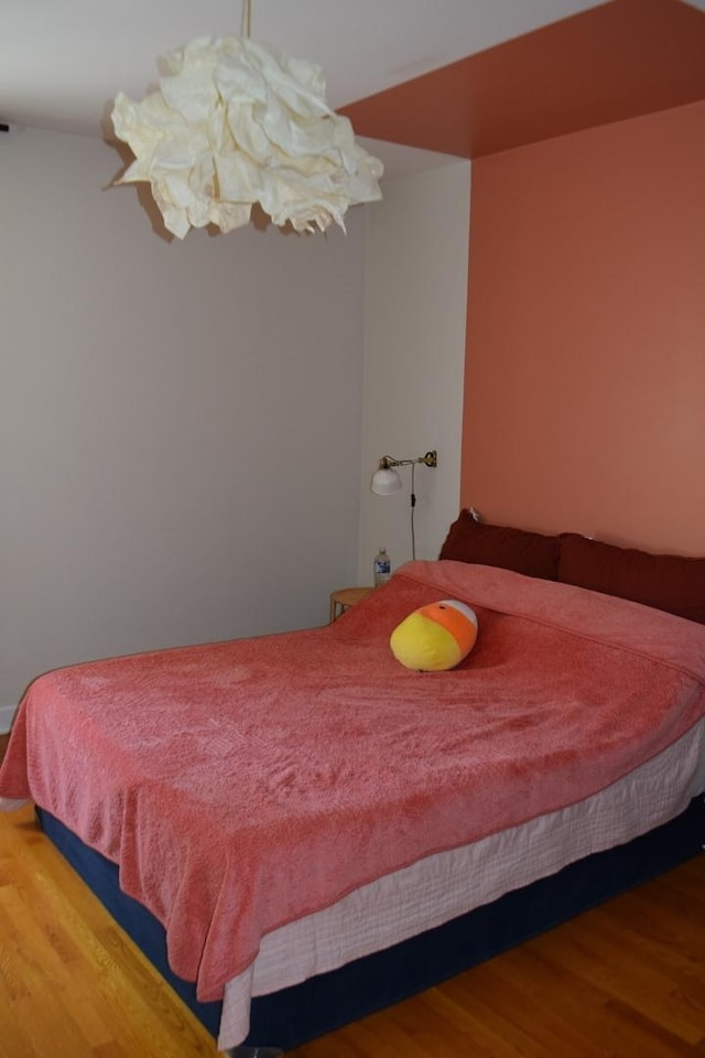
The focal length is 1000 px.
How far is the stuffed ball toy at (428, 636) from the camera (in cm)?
340.6
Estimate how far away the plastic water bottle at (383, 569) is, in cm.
481.2
